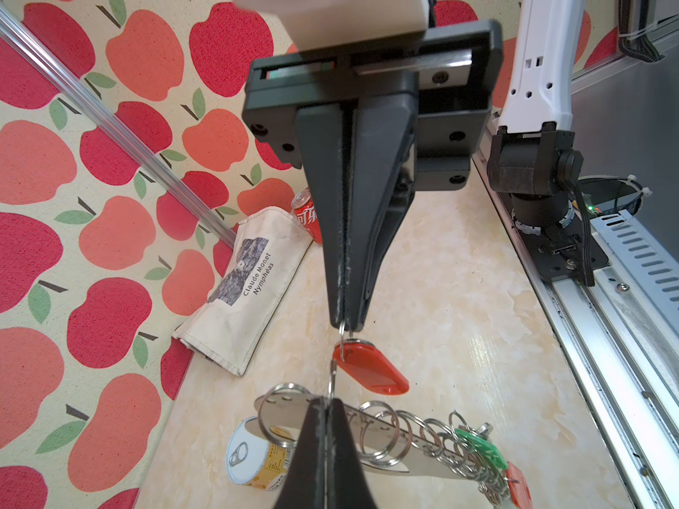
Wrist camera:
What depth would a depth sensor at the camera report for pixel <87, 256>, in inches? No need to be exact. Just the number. 23
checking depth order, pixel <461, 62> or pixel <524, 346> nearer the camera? pixel <461, 62>
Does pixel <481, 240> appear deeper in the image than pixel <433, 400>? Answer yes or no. yes
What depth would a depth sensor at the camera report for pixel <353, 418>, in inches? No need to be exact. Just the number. 4
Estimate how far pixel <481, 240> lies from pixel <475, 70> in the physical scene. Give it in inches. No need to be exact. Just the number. 16
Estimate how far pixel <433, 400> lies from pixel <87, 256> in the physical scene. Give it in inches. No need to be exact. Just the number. 28
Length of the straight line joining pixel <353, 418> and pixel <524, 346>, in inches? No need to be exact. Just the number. 13
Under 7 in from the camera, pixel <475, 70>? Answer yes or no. yes
